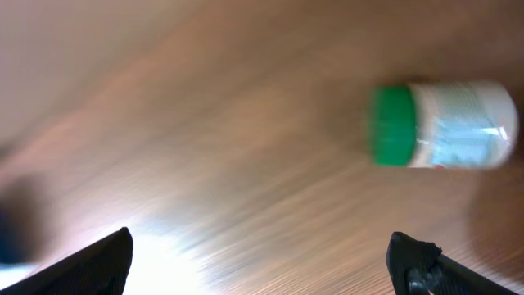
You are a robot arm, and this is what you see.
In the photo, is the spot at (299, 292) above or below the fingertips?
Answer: Below.
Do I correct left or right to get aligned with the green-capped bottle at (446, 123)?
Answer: Right.
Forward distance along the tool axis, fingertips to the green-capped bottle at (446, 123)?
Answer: 10.1 cm.
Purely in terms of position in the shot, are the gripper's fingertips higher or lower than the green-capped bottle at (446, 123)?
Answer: Lower.
